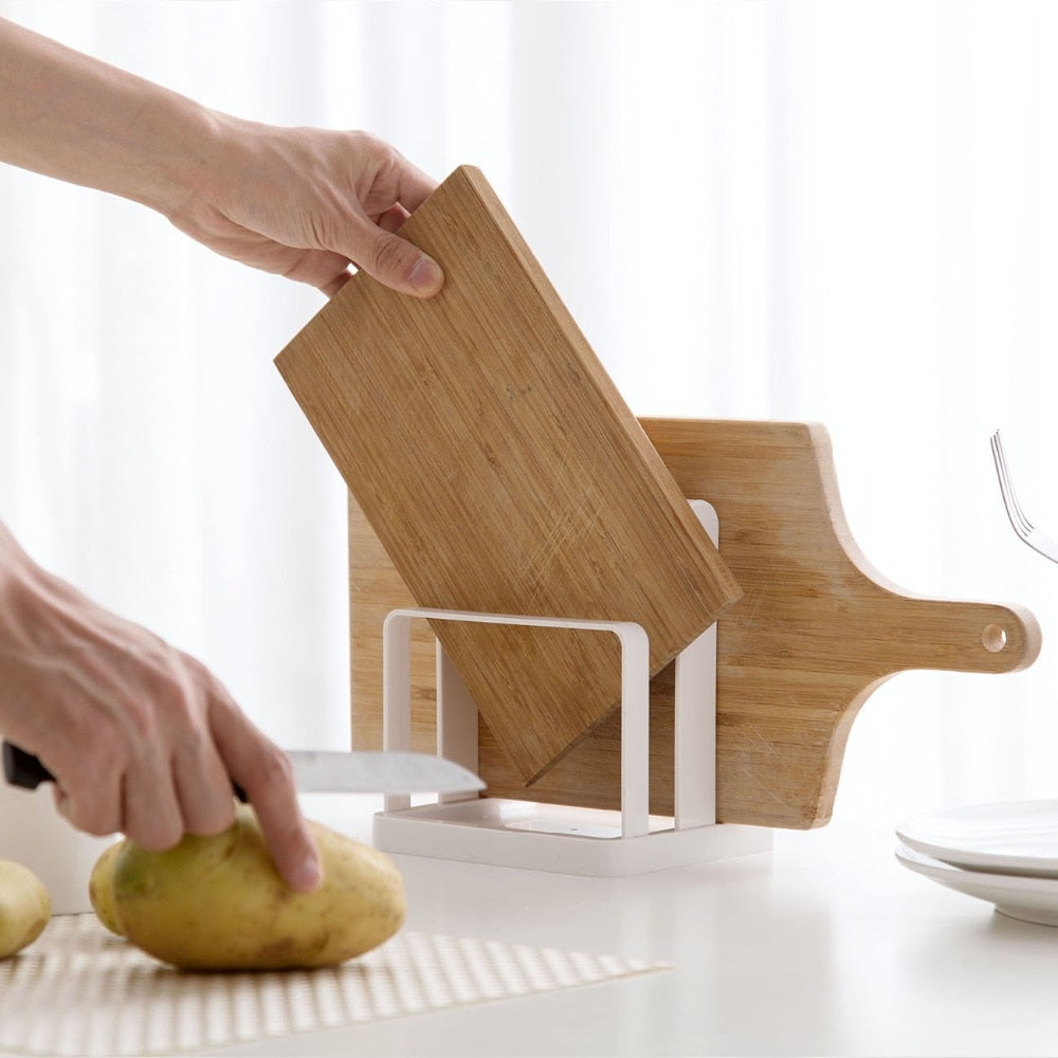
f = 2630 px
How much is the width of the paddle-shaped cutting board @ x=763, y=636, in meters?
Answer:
Approximately 0.21 meters.
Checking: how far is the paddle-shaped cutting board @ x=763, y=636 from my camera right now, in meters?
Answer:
Approximately 1.41 meters.
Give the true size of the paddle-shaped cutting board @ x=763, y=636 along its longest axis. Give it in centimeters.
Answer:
Approximately 36 centimeters.
